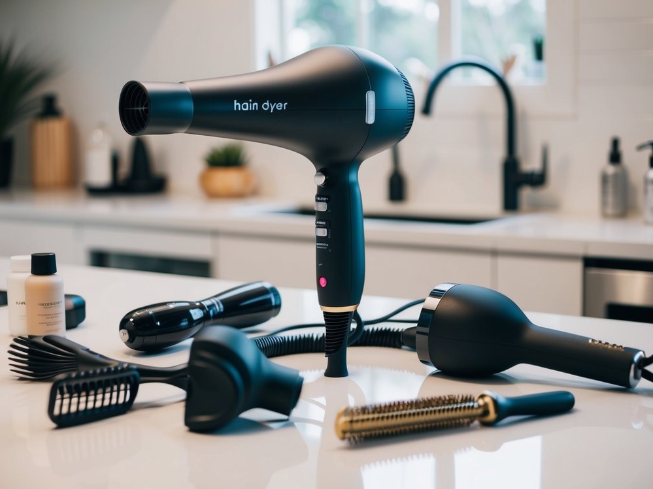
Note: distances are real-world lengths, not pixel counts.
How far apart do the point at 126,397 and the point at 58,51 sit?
3.14m

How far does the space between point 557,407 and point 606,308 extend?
4.24 feet

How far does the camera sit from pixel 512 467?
694 mm

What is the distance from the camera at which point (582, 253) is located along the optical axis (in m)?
2.01

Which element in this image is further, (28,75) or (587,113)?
(28,75)

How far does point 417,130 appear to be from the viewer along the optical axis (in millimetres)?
2820

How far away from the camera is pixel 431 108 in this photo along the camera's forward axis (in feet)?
8.35

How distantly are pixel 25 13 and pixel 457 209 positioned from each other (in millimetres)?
2216

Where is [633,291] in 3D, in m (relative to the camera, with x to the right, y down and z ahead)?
(0.72, 0.11, 1.96)

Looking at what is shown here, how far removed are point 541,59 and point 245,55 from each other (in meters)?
1.09

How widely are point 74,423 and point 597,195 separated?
2080 mm

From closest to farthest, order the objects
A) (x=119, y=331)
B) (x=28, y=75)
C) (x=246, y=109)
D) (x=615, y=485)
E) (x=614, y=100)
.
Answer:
1. (x=615, y=485)
2. (x=246, y=109)
3. (x=119, y=331)
4. (x=614, y=100)
5. (x=28, y=75)

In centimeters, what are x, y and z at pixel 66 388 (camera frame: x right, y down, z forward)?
(-24, 13, 78)

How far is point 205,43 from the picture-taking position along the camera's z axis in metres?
3.20

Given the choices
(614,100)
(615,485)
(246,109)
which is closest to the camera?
(615,485)

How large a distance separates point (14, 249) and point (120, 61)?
962 millimetres

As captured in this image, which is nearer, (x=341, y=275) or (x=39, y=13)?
(x=341, y=275)

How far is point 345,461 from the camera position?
0.71 metres

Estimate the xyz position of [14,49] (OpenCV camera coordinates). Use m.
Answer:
(-1.40, -0.88, 3.79)

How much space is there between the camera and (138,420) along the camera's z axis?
0.82 metres

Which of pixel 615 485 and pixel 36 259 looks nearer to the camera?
pixel 615 485

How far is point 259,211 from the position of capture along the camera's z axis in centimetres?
281

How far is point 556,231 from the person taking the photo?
2141 millimetres
